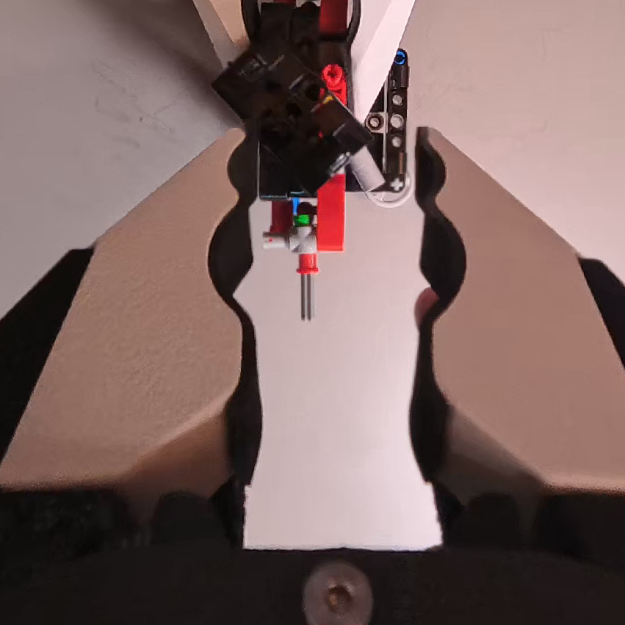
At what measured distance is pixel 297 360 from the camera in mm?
289

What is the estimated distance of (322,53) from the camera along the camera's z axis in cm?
15.7

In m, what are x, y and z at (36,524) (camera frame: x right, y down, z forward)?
(-0.027, 0.019, 0.066)

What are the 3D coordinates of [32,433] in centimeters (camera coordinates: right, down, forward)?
(-3.1, 1.2, 7.3)

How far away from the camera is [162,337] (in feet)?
0.269

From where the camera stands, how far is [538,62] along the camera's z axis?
0.267 m

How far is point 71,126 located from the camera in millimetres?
246

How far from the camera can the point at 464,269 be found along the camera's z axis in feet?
0.298

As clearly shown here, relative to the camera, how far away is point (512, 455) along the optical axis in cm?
6.9

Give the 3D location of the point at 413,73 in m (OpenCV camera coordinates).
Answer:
(0.048, -0.115, 0.260)

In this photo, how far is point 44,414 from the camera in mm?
75

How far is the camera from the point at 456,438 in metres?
0.075
